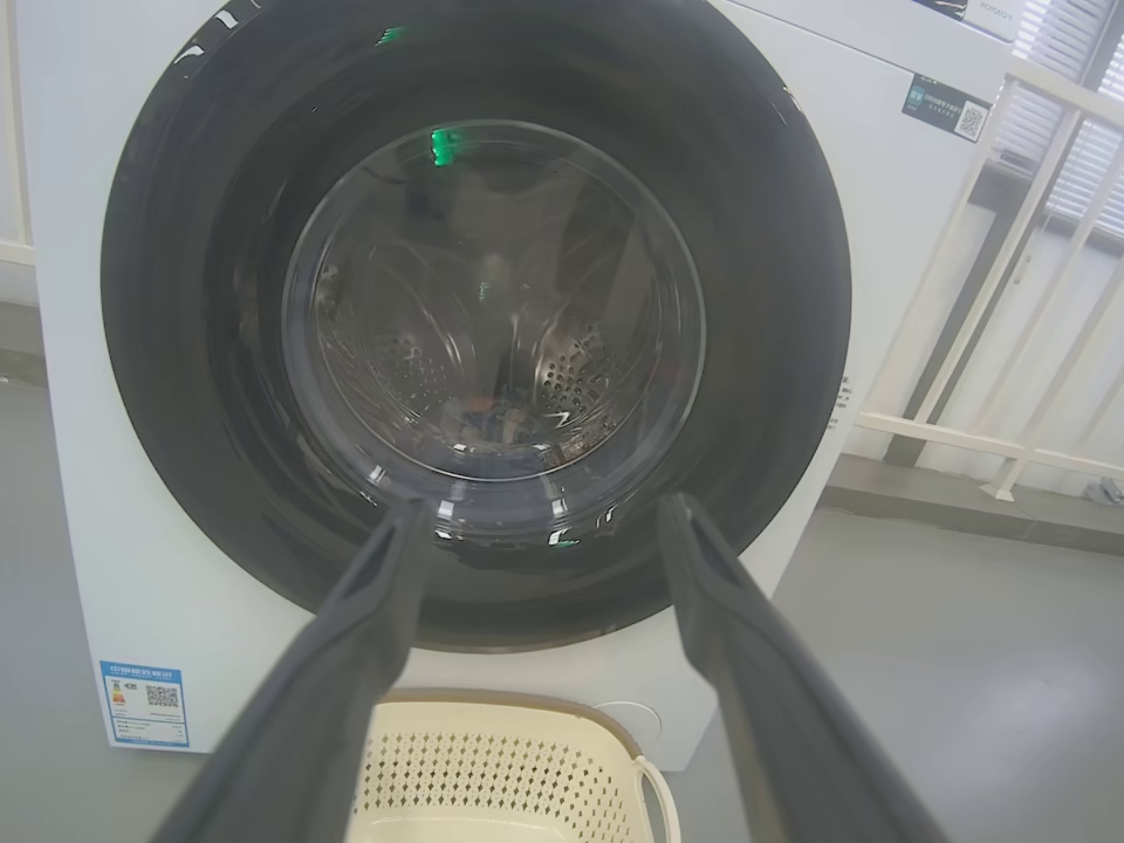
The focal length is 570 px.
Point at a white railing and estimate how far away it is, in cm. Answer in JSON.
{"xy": [1089, 107], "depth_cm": 123.8}
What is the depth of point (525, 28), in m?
0.30
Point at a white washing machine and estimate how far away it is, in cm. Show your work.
Position in the image: (480, 249)
Edges: (50, 384), (864, 384)
Apparent size = 864 - 50 = 814 px
True size ~ 60.0 cm
Distance from the camera = focal length * true size / apparent size = 570 * 60.0 / 814 = 42.0 cm
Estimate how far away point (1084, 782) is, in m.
0.81
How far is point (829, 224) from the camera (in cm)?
35.4
